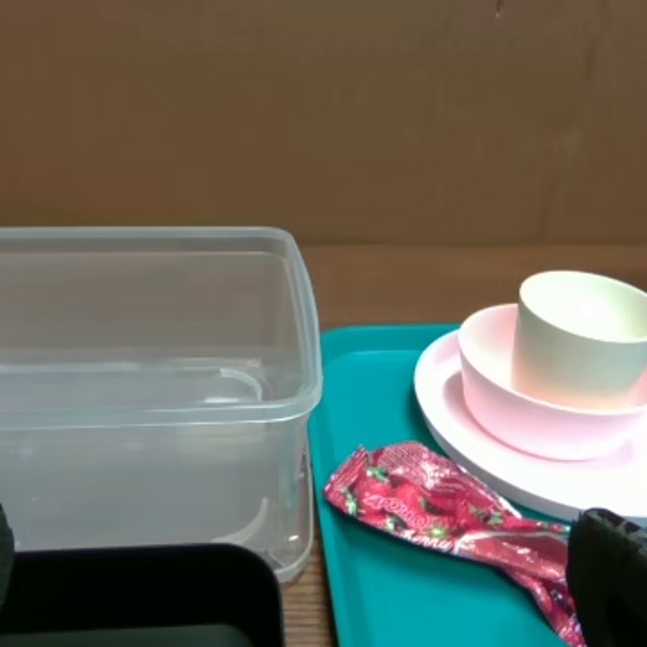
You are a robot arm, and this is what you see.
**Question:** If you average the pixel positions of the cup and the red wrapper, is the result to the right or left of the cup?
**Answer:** Left

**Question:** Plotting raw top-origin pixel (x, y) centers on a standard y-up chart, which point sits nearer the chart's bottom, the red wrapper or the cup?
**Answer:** The cup

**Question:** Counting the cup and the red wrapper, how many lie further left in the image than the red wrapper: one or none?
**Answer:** None

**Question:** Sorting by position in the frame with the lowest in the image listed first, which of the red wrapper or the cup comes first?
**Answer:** The red wrapper

